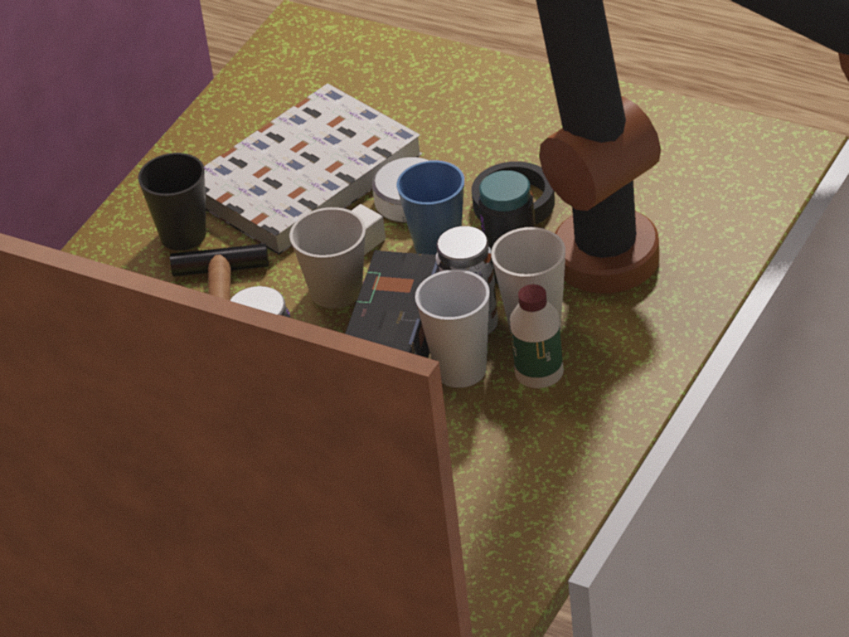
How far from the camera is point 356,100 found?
11.390 feet

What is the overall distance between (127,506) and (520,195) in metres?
0.628

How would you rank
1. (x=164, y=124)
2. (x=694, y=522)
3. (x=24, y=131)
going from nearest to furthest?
(x=694, y=522), (x=24, y=131), (x=164, y=124)

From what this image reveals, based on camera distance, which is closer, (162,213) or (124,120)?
(162,213)

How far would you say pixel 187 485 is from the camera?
8.900 feet

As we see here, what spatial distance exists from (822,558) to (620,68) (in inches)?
69.91

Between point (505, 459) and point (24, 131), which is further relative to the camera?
point (24, 131)

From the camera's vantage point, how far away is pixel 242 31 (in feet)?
16.639

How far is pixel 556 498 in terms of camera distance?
298.8 centimetres

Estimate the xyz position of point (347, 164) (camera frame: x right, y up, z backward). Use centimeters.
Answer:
(-9.0, 18.1, -338.2)

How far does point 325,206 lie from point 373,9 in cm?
178.8

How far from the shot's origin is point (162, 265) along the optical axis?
332.4cm

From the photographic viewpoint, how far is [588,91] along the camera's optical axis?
306.9 centimetres

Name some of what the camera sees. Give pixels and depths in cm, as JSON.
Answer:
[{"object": "cup", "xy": [530, 265], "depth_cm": 316.5}]

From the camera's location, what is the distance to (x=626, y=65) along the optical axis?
16.065 feet

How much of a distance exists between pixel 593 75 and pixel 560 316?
27.5 cm

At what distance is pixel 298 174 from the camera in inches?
132.96

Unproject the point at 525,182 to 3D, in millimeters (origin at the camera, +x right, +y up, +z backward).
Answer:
(111, 150, -3175)
